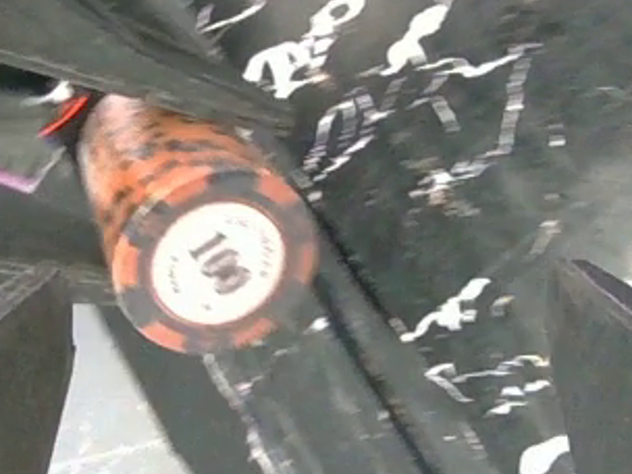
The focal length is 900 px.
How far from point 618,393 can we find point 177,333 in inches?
3.64

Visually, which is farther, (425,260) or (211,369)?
(211,369)

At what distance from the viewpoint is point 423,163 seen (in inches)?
14.44

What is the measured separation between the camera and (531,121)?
0.338 metres

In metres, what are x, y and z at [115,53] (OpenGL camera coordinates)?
(-0.040, 0.036, -0.176)

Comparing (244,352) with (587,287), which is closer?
(587,287)

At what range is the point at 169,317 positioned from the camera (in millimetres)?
178

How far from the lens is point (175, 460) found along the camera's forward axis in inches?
18.19

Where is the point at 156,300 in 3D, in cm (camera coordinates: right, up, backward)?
(-3.1, -1.2, -17.5)

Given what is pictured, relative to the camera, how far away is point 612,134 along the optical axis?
320 mm

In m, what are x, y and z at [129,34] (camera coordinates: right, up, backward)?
(-0.038, 0.042, -0.182)

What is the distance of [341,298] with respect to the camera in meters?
0.397

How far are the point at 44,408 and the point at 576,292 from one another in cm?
8.0

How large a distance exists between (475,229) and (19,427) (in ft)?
0.835

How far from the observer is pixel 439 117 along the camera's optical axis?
1.183 feet

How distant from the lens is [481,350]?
358mm

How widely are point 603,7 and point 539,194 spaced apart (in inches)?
2.85

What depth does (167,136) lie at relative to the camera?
184 mm

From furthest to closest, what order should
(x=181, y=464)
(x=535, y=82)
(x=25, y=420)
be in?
(x=181, y=464), (x=535, y=82), (x=25, y=420)

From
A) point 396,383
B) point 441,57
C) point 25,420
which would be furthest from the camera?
point 396,383

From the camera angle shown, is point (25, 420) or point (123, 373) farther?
point (123, 373)

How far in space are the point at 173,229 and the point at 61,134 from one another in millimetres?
341
